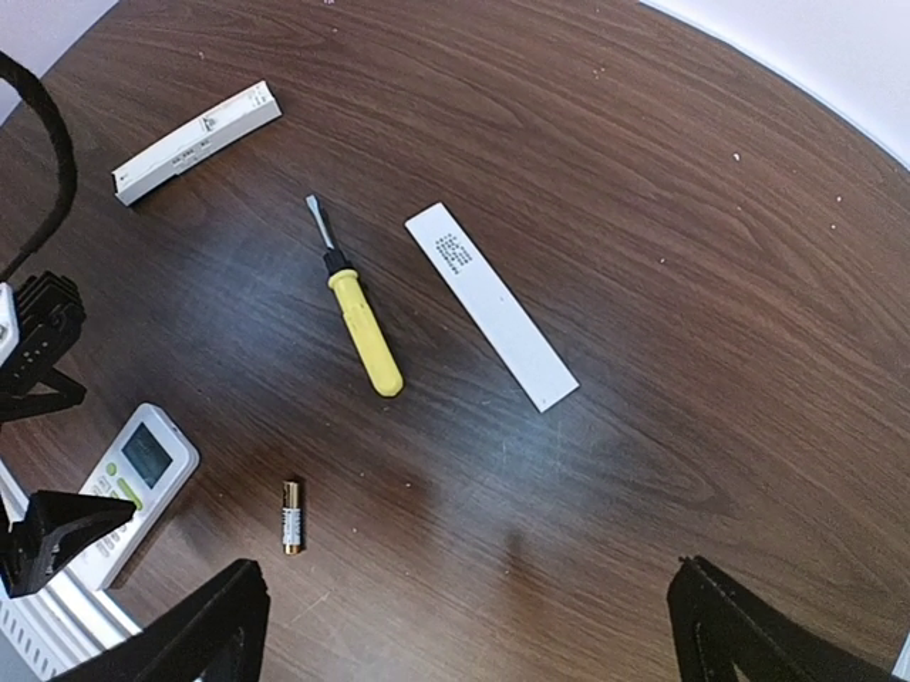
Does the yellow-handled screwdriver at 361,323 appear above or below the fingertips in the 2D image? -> In the 2D image, the yellow-handled screwdriver at 361,323 is above the fingertips.
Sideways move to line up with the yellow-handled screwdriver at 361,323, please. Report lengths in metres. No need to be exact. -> 0.06 metres to the left or so.
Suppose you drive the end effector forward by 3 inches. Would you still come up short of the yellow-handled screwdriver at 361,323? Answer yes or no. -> yes
